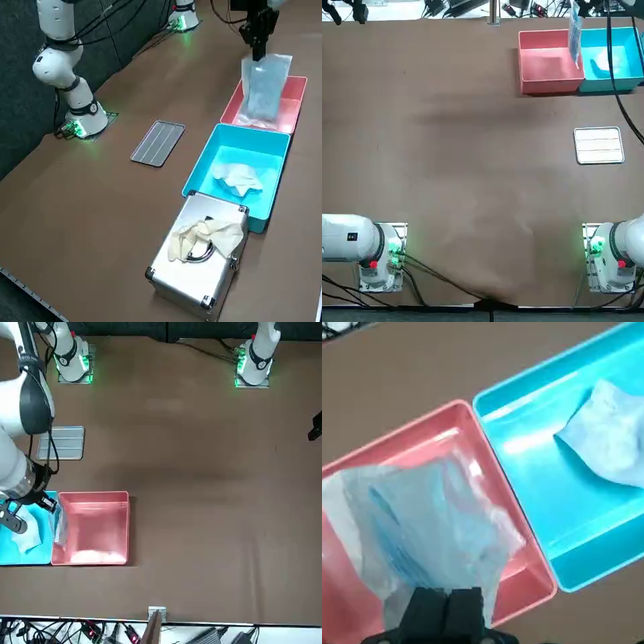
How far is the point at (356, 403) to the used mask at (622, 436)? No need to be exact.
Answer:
36 cm
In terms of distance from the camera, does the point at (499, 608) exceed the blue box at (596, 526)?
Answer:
no
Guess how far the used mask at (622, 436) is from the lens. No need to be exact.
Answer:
47 cm
